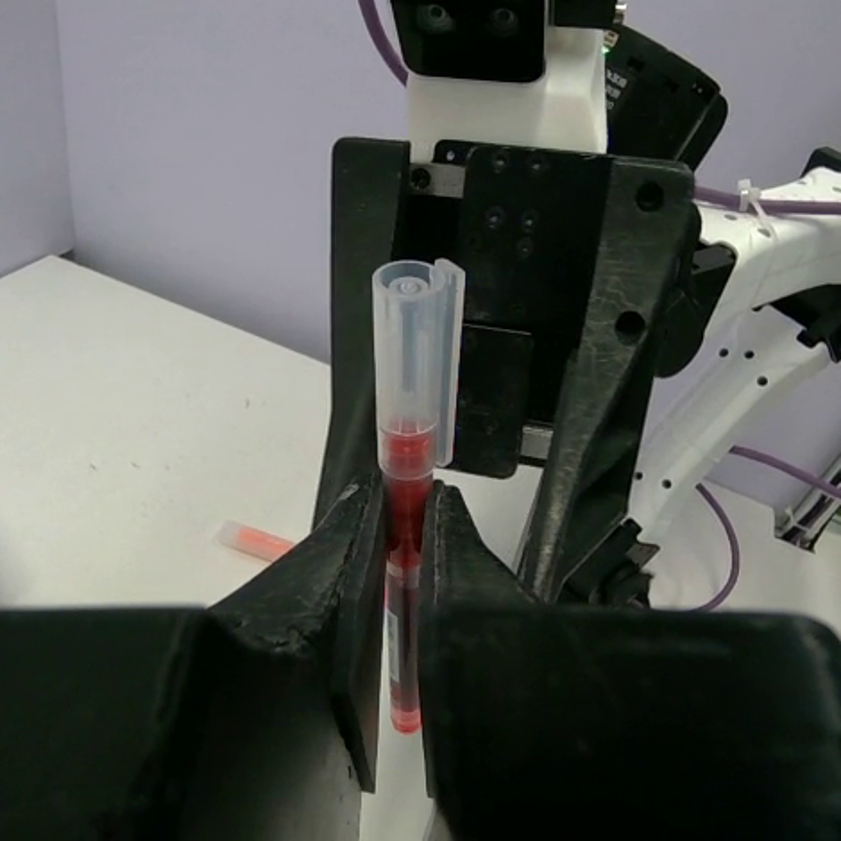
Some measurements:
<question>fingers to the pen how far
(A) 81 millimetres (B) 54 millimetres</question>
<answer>B</answer>
